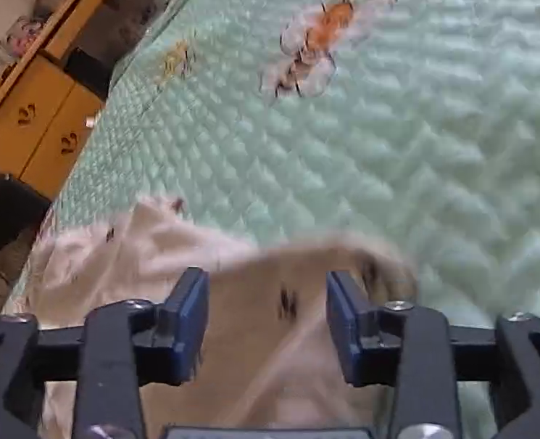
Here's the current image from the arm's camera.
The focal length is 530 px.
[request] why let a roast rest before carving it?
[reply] Resting lets the juices settle so less runs out when you cut it.
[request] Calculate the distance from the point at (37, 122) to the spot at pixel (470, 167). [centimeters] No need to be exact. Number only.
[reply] 153
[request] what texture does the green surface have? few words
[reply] quilted, puffy stitched pattern
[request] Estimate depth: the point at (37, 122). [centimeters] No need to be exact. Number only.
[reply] 148
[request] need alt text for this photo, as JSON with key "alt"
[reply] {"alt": "Black gripper fingers over a crumpled beige cloth on a mint green quilted cover"}
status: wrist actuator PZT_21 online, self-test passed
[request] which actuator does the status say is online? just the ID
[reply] PZT_21
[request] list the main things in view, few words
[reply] beige cloth, green quilted cover, wooden drawers, black gripper fingers
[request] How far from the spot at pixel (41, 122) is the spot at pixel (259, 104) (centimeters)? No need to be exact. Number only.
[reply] 131
